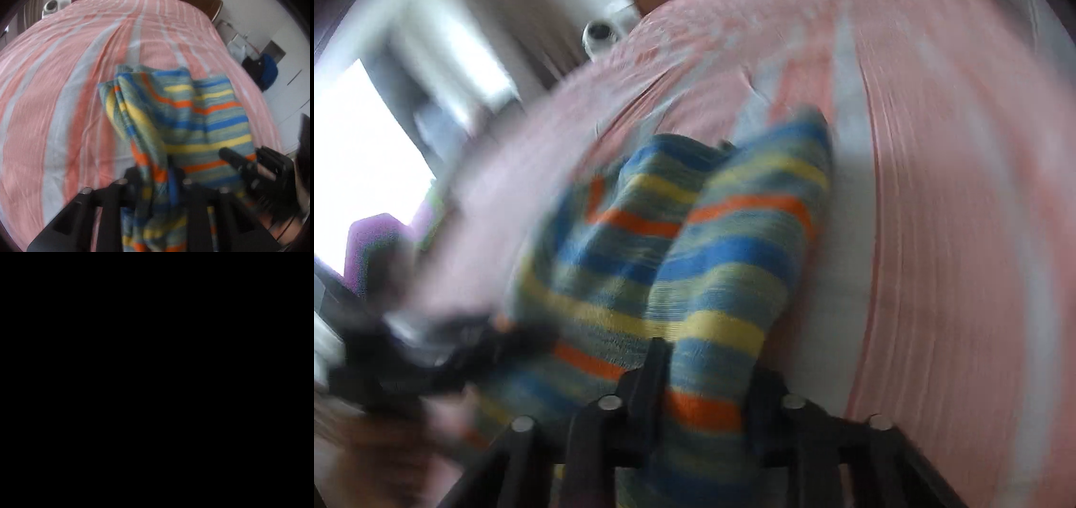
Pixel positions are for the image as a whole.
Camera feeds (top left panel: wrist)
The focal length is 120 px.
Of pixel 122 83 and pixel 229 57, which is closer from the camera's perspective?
pixel 122 83

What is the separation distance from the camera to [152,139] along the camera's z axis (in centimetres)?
9.5

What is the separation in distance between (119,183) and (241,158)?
115mm

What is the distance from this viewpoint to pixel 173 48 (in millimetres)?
243

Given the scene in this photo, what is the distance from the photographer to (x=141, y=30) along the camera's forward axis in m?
0.26

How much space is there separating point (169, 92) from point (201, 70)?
0.505 ft

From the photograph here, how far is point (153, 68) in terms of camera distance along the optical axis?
16.8 cm

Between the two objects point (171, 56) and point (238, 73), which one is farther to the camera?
point (238, 73)

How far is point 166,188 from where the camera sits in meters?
0.09

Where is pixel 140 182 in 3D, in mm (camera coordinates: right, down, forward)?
(-10, 40, 81)

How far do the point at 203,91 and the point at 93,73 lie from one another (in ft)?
0.51

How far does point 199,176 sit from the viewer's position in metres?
0.11

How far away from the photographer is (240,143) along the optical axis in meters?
0.12

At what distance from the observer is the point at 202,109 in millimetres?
145

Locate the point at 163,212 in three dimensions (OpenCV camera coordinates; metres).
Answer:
(0.008, 0.067, 0.078)

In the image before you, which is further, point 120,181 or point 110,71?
point 110,71

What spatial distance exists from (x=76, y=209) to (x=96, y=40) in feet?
0.85
